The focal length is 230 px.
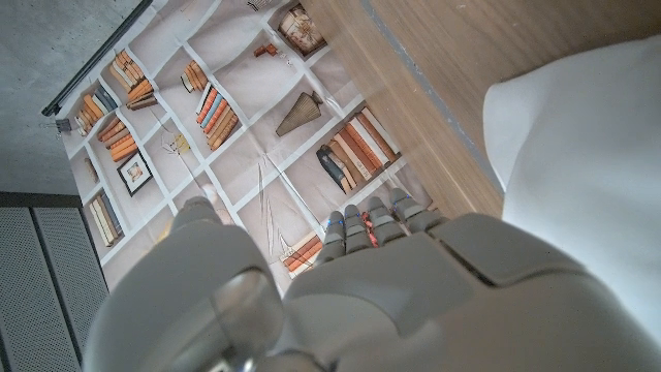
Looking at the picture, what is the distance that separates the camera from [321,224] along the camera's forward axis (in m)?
0.529

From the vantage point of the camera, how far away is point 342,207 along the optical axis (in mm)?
523

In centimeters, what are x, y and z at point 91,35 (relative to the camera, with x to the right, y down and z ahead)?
(-79.6, -48.8, 78.3)

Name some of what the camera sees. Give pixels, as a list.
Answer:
- white cloth (578, 155)

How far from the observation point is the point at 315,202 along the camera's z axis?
1.771ft

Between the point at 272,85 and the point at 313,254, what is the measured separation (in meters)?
0.413

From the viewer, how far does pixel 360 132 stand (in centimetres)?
53.8

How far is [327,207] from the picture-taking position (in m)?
0.531

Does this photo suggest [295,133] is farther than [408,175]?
Yes

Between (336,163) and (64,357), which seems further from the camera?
(64,357)

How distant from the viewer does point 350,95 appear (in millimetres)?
553

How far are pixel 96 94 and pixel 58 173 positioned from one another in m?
0.777

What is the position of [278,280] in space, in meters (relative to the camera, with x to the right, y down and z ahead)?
(-0.109, 0.189, 0.534)

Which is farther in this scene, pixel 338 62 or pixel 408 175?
pixel 338 62

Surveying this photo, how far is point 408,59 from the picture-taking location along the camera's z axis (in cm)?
26.5

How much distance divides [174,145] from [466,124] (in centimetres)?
72.0

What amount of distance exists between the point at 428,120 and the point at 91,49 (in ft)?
3.764

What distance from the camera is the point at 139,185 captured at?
67.4cm
